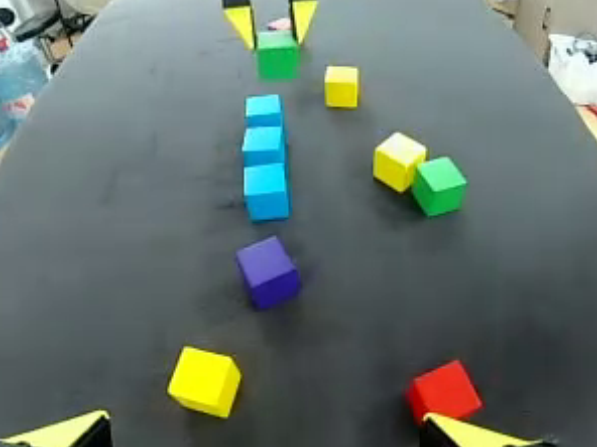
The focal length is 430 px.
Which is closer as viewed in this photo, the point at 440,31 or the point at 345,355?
the point at 345,355

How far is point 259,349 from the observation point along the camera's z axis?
0.26 meters

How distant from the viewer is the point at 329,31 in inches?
20.67

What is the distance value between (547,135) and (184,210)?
360 millimetres

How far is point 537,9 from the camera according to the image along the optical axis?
1.70m

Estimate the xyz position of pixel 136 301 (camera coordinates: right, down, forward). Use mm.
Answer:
(-117, 55, 288)

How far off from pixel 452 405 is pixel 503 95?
0.36m

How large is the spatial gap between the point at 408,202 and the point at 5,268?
0.35 m

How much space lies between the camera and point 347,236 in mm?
312

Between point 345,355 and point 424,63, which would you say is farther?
point 424,63

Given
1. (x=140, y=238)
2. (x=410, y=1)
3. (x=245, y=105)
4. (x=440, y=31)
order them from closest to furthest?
(x=140, y=238)
(x=245, y=105)
(x=440, y=31)
(x=410, y=1)

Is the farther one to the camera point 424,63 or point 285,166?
point 424,63

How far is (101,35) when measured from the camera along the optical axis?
61.3cm

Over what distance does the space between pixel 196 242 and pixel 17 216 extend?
0.676 feet

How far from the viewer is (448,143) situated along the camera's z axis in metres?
0.37

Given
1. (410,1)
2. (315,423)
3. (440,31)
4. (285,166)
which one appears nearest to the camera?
(315,423)

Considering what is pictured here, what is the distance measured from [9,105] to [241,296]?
6.945 feet

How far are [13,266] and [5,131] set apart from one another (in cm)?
199.1

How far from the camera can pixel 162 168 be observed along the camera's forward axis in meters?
0.38

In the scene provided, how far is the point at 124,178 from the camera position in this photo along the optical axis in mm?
373

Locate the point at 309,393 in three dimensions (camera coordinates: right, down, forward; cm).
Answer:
(0.8, 10.2, 24.0)

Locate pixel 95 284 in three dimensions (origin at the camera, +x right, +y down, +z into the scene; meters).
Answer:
(-0.156, 0.046, 0.299)

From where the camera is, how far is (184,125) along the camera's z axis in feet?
1.36
